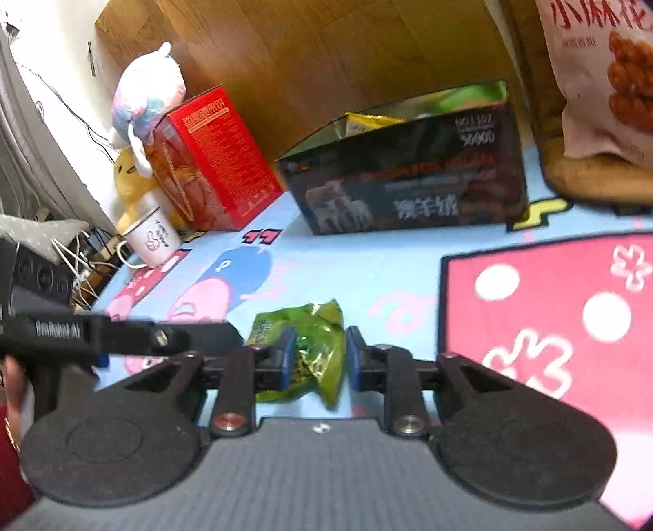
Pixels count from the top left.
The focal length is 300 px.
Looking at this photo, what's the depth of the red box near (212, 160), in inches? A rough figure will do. 15 inches.
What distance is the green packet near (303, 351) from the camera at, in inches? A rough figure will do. 6 inches.
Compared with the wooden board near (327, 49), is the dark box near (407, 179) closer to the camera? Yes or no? Yes.
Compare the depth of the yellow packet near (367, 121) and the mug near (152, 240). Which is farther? The mug.
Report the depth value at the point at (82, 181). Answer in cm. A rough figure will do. 62 centimeters.
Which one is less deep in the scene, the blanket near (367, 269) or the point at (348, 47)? The blanket near (367, 269).
